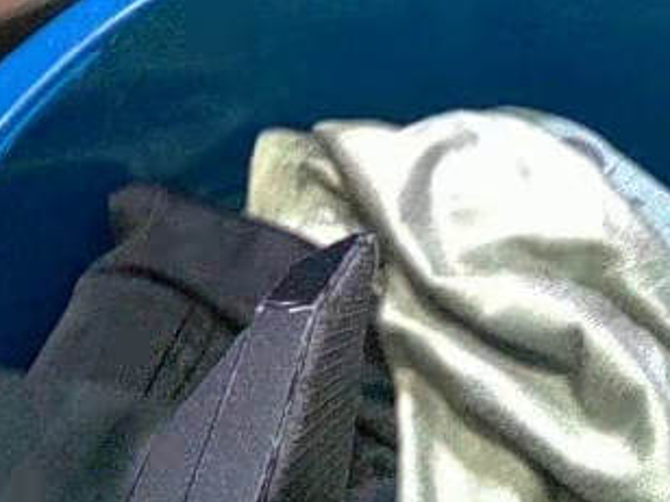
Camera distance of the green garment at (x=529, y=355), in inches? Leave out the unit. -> 7.3
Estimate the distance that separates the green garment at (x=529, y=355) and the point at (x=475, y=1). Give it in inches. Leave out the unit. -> 4.5
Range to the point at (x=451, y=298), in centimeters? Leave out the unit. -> 19.6
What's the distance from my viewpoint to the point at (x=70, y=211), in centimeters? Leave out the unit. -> 19.9
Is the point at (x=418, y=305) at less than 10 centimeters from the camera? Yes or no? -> no
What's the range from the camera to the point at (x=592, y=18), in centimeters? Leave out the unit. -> 25.4
